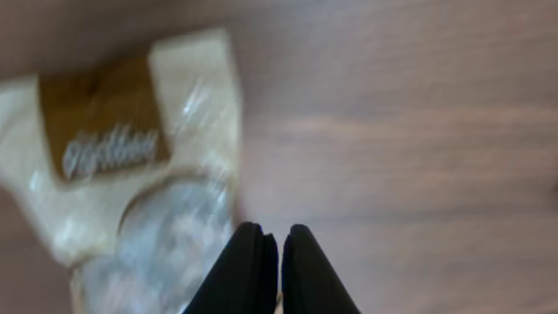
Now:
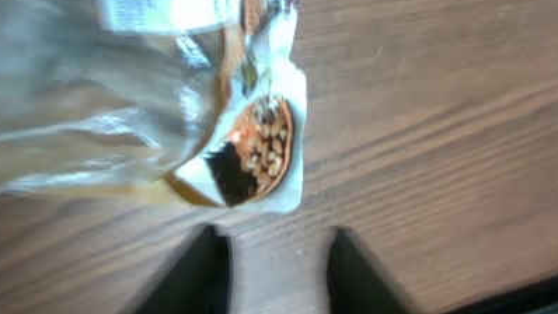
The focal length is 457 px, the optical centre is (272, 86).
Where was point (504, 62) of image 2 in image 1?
[454, 290]
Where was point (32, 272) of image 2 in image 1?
out of view
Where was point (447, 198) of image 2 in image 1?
out of view
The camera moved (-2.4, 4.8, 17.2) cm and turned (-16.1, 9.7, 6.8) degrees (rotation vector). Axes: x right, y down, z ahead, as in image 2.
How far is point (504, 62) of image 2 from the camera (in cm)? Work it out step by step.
Match in image 1: (454, 290)
Lens distortion: small
With the camera's turn undone = (454, 290) rotated by (16.1, -9.7, -6.8) degrees = (372, 128)
Shift in x = 372 - 504 = -132 px
Pixels from centre = 372 - 272 = 100 px
Depth = (focal length × move right - pixels from centre × move ahead) / shift = (457 × (-2.4) - 100 × 17.2) / (-132) = (-1096.8 - 1720) / (-132) = -2816.8 / (-132) = 21.3 cm
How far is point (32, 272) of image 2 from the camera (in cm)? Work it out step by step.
Match in image 1: out of view, so can't triangulate
Depth ≈ 20.7 cm
